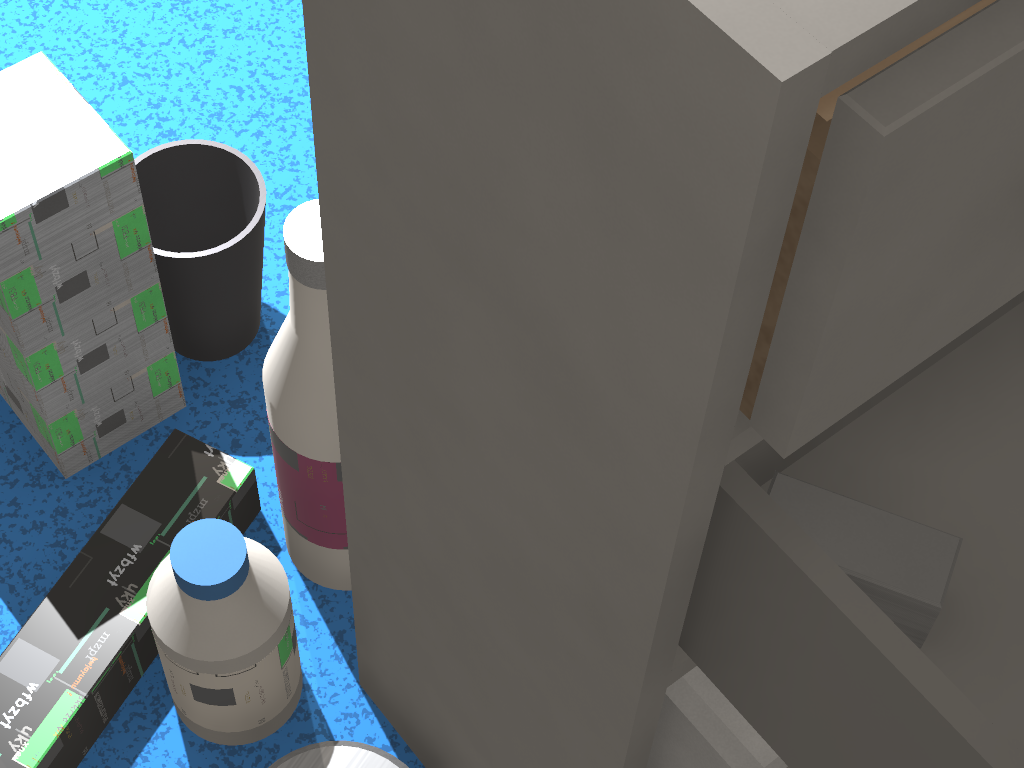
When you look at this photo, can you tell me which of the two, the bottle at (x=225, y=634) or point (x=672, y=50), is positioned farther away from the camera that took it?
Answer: The bottle at (x=225, y=634).
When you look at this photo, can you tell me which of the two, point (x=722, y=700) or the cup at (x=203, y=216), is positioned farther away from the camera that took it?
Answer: The cup at (x=203, y=216).
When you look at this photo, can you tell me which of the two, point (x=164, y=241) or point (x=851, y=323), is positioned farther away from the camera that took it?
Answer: Point (x=164, y=241).
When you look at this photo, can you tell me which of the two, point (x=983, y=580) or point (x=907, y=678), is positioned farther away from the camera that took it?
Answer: Point (x=983, y=580).
